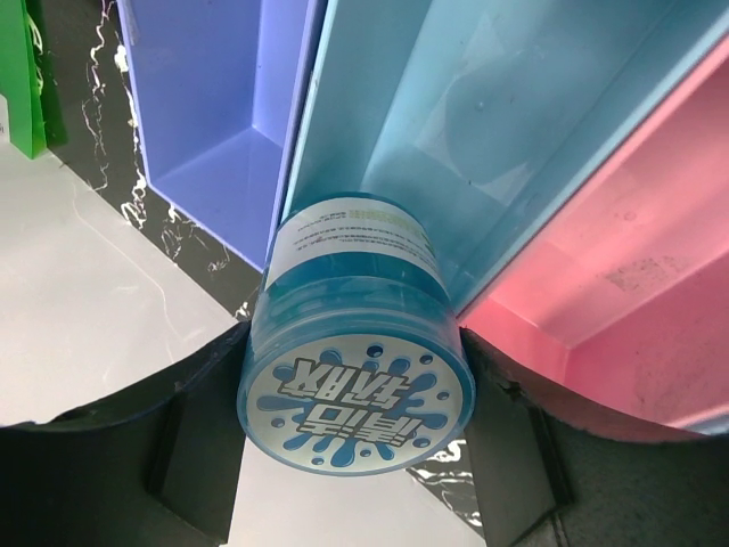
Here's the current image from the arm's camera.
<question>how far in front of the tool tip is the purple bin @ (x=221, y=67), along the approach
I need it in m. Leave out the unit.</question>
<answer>0.113</answer>
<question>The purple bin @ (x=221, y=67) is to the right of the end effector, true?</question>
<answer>no</answer>
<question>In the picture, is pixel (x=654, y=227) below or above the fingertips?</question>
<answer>above</answer>
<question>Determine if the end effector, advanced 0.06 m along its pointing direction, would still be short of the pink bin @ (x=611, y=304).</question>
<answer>no</answer>
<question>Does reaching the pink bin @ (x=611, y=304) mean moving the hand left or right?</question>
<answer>right</answer>
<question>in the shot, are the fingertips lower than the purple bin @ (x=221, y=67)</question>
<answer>yes</answer>
